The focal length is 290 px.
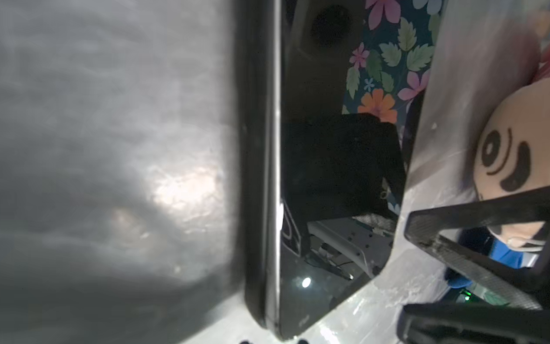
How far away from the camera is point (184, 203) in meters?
0.078

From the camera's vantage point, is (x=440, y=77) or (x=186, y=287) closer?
(x=186, y=287)

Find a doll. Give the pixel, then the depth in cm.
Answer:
(516, 144), 17.9 cm

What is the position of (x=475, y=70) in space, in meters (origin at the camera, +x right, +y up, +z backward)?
(0.118, 0.055, -0.173)

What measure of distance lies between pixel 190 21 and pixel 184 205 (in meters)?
0.041

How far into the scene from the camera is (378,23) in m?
0.090

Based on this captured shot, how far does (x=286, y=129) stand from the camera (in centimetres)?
8.5

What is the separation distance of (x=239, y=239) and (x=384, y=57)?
0.236ft

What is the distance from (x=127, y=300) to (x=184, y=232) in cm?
2.2

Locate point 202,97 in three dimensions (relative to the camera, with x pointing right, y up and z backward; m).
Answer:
(-0.017, 0.016, -0.071)

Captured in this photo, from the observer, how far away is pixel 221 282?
0.317 feet

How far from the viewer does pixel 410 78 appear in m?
0.098

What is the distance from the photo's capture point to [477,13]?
0.148 metres

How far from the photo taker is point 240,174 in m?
0.087

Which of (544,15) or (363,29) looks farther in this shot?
(544,15)

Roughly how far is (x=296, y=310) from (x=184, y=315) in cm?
4.0

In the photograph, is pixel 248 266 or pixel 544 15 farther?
pixel 544 15

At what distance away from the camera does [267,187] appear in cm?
8.8
